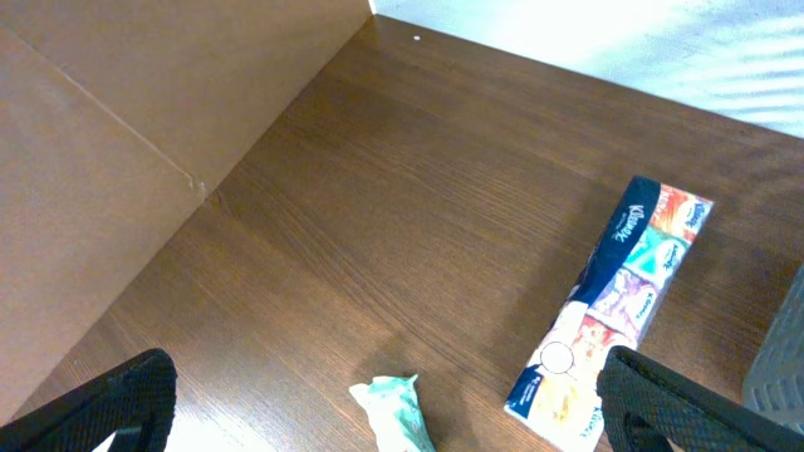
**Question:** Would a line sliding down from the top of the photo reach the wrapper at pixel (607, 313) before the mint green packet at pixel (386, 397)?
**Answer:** yes

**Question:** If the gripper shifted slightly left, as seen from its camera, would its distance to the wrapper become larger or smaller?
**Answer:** larger

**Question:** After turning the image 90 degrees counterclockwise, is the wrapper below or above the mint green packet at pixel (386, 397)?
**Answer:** above

